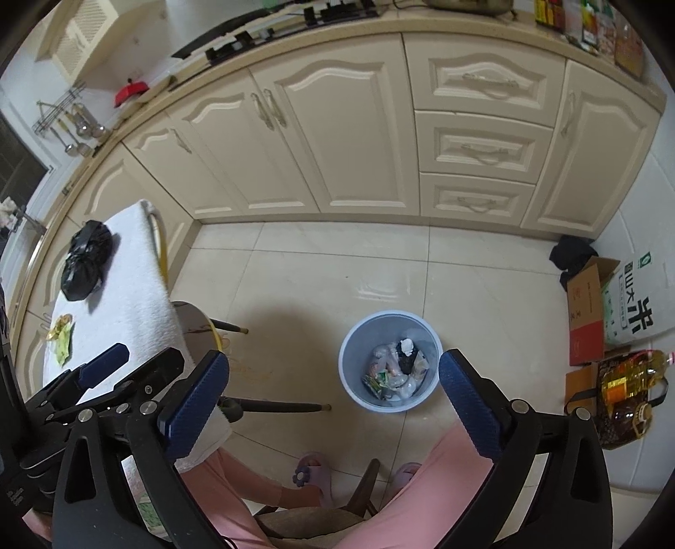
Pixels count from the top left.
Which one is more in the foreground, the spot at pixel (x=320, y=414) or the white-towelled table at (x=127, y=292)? The nearer one is the white-towelled table at (x=127, y=292).
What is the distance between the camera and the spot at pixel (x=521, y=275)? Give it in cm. Roughly 77.1 centimetres.
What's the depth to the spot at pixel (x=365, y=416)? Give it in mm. It's 725 millimetres away.
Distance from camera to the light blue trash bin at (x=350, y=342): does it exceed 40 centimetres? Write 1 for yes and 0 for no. 1
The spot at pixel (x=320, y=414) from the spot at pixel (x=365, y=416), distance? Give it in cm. Estimated: 14.6 centimetres.
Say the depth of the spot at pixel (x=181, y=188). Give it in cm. It's about 106.8 centimetres away.
